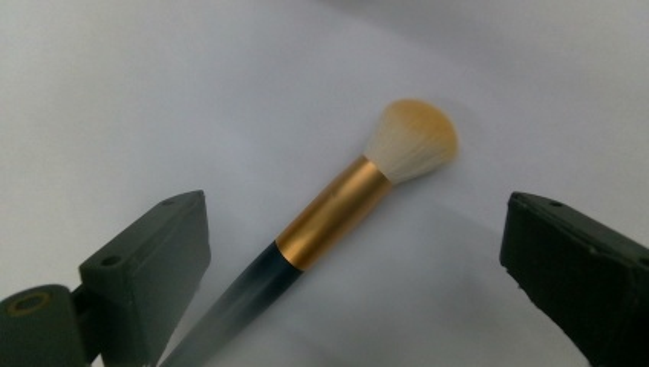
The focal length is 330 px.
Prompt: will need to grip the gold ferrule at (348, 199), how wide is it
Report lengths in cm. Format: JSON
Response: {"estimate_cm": 1.7}

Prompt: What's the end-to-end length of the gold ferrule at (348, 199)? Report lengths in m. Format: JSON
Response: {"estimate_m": 0.046}

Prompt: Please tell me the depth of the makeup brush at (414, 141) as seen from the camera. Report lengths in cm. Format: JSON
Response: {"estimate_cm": 11.2}

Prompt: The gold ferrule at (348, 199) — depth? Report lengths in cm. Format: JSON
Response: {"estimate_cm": 11.8}

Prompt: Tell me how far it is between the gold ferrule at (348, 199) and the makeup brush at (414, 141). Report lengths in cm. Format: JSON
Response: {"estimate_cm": 3.0}

